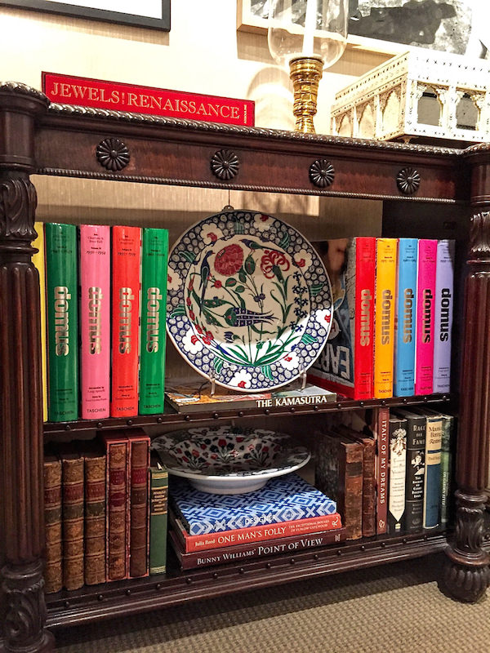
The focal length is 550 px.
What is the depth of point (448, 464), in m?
1.216
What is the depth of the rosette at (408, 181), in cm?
106.1
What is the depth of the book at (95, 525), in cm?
98.1
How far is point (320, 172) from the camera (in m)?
0.988
